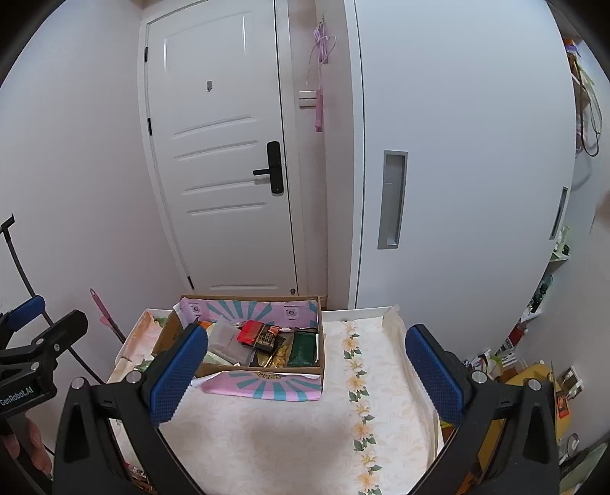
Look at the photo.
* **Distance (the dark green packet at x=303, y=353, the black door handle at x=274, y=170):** 0.932 m
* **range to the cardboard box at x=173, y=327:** 0.424 m
